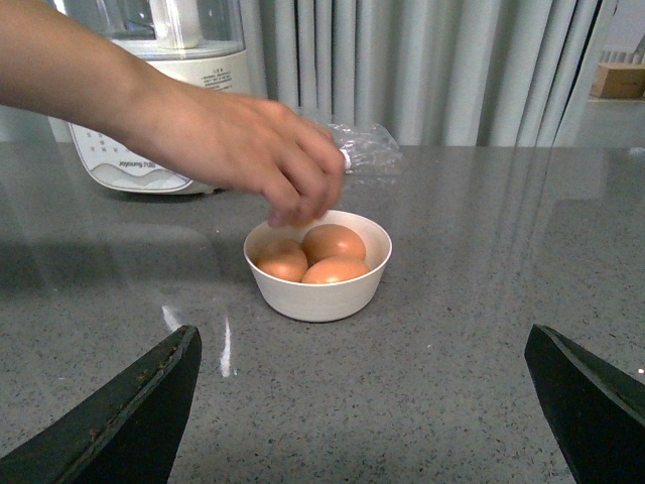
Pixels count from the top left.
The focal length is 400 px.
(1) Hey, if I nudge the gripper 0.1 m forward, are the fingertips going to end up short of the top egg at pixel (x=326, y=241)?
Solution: Yes.
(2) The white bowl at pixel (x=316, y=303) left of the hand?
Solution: Yes.
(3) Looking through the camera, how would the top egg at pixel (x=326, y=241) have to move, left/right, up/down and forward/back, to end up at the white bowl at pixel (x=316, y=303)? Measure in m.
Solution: Left 0.007 m, down 0.045 m, back 0.056 m.
